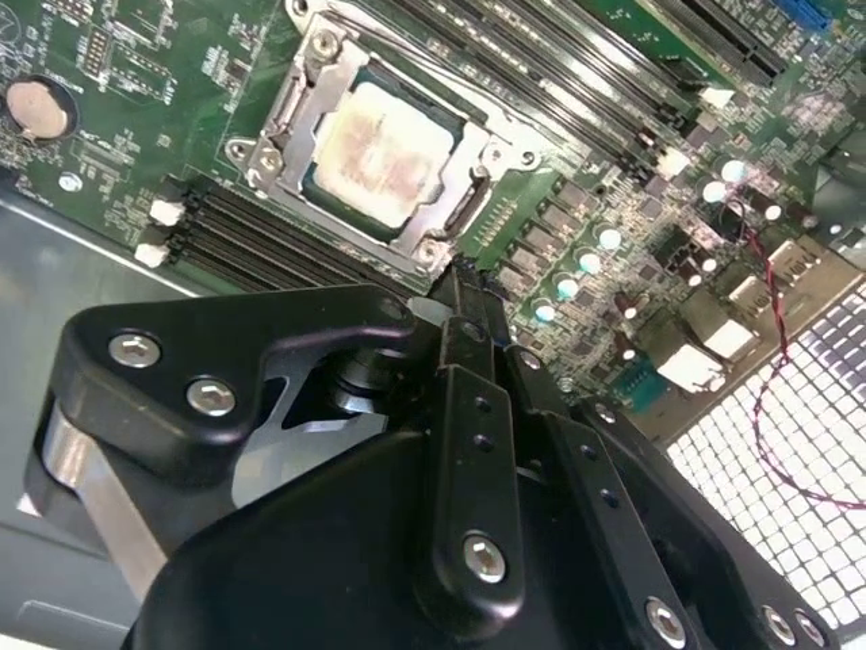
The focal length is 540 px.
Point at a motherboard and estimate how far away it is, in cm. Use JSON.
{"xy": [597, 149], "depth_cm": 19.8}
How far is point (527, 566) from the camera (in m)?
0.072
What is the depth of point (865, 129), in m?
0.192
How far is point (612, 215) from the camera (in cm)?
21.4
